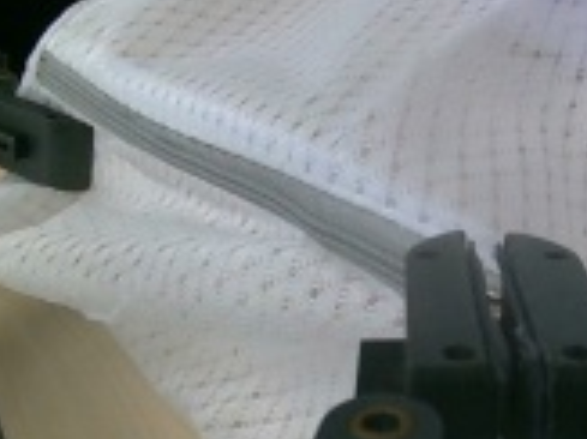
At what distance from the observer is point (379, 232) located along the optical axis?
0.509ft

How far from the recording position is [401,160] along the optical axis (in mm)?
163

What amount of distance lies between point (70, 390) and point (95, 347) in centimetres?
2.1

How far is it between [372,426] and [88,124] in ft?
0.573

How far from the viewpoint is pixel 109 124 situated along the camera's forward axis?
8.64 inches

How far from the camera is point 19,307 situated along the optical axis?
16.60 inches

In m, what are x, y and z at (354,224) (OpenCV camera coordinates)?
(0.013, 0.001, 0.162)

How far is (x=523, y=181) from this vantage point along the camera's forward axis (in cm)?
17.1

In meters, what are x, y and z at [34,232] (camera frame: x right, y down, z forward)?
(-0.072, 0.004, 0.237)

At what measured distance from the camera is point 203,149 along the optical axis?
192 millimetres

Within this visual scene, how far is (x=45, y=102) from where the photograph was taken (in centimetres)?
23.1

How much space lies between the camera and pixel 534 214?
165mm

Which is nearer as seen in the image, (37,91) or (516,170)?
(516,170)

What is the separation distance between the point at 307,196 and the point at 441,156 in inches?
1.18

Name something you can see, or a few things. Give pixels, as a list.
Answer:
- zipper band (235, 170)

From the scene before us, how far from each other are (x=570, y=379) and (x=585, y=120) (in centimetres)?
12.6

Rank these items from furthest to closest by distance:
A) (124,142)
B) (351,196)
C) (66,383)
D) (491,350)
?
(66,383)
(124,142)
(351,196)
(491,350)

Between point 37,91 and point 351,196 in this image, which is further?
point 37,91
